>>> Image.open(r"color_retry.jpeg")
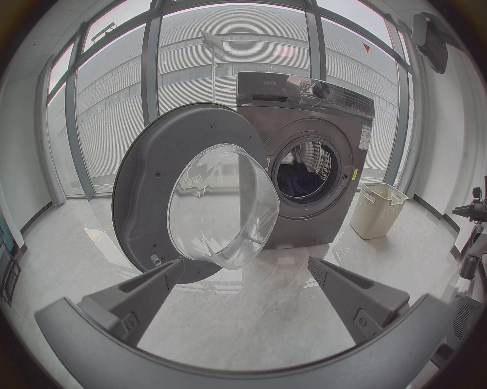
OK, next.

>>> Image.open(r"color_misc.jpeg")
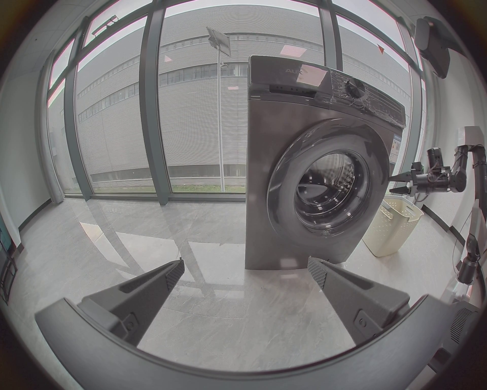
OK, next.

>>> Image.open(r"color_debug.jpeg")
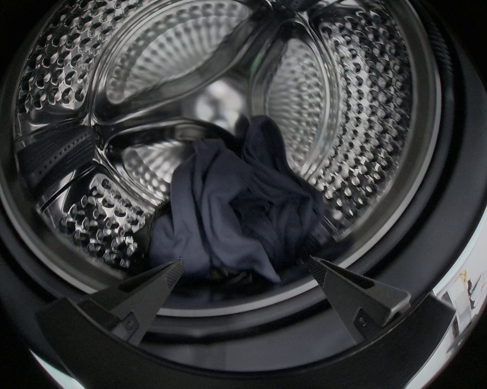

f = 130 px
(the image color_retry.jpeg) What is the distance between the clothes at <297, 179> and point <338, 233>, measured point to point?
Looks like 54.6 centimeters.
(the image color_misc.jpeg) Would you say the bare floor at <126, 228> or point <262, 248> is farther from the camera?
The bare floor at <126, 228> is the farther one.
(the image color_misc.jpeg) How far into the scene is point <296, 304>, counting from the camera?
I'd say 45.2 centimeters.
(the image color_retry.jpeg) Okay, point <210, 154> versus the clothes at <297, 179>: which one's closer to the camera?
Point <210, 154> is closest.
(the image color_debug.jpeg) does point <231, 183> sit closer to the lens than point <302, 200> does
Yes.
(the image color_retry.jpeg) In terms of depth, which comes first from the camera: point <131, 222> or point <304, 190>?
That's point <131, 222>.
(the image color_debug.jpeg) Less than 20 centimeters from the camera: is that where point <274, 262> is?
Yes.
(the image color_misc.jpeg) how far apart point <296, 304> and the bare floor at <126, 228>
Around 125.9 centimeters, point to point.
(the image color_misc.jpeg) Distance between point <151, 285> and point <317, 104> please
42.3 centimeters
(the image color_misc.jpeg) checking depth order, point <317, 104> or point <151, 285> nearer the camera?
Closer: point <151, 285>
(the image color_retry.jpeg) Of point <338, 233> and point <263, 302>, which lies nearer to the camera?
The closer one is point <263, 302>.
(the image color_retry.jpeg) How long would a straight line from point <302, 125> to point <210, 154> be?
Close to 37.0 centimeters.
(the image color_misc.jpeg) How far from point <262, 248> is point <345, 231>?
Straight line: 37.4 centimeters.
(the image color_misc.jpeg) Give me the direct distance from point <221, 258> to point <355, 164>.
I'd say 75.2 centimeters.
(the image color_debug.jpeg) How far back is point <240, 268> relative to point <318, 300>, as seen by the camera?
Point <240, 268> is farther by 3.8 centimeters.
